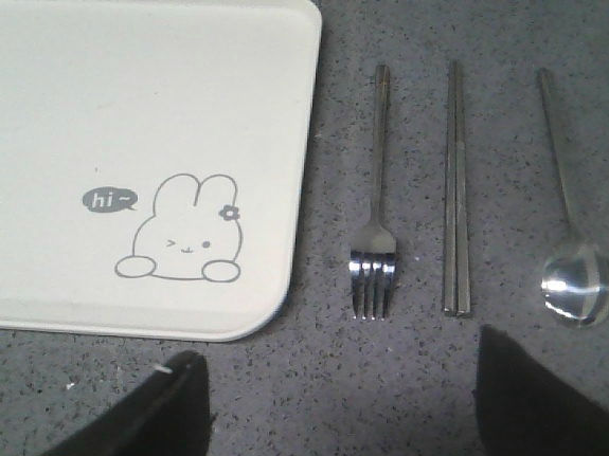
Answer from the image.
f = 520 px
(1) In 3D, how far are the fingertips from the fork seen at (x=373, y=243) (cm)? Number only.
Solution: 17.1
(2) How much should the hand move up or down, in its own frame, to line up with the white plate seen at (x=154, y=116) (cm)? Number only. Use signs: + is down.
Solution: -2.8
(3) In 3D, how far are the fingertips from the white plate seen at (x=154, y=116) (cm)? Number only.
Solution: 27.5
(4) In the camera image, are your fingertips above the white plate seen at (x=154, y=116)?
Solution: no
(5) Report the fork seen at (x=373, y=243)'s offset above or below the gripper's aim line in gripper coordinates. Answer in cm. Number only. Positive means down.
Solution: 3.0
